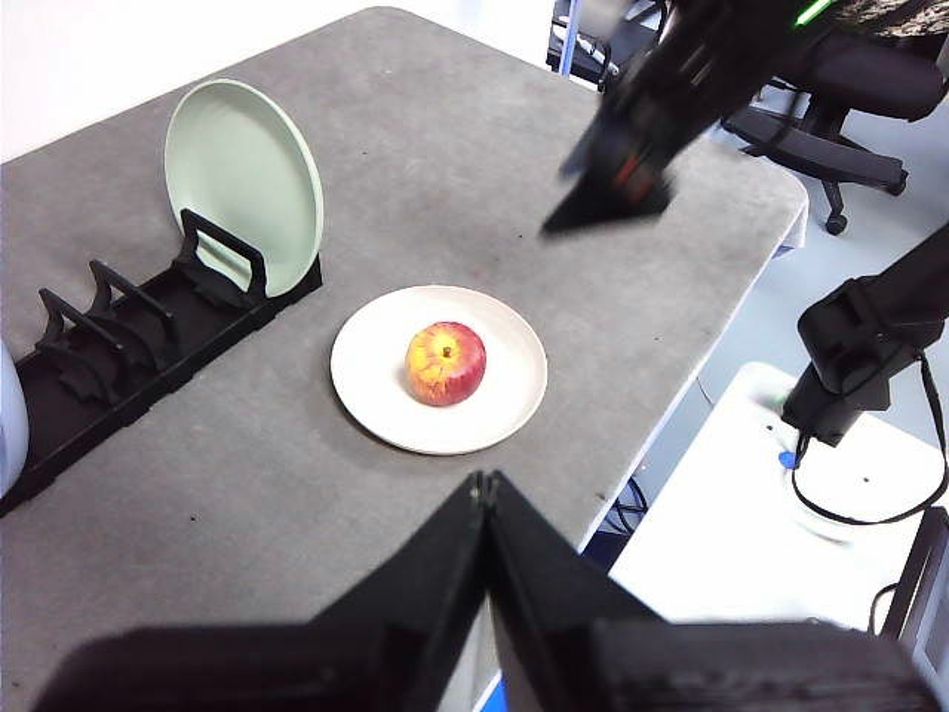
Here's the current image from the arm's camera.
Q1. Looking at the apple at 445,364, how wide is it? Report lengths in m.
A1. Something like 0.072 m.

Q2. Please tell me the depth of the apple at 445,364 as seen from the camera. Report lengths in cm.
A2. Roughly 58.3 cm from the viewpoint.

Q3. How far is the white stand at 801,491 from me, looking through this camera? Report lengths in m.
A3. It's roughly 0.597 m from the lens.

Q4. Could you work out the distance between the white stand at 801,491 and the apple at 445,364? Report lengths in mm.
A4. 333 mm or so.

